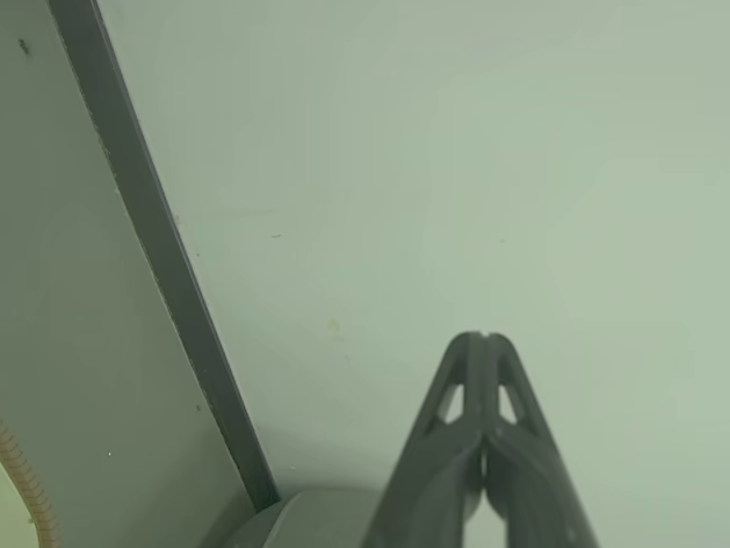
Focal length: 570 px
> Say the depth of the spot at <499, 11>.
53.3cm
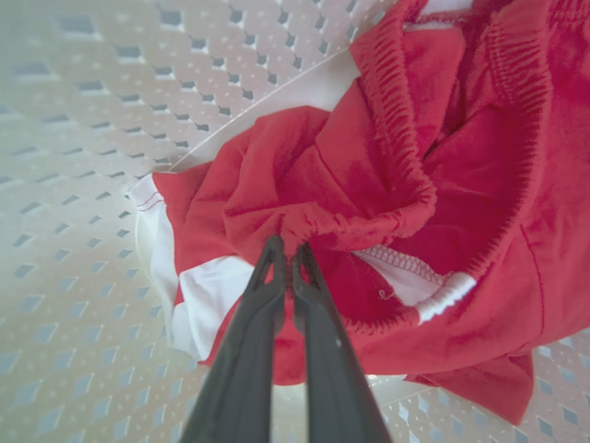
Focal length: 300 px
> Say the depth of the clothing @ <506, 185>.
12.6cm
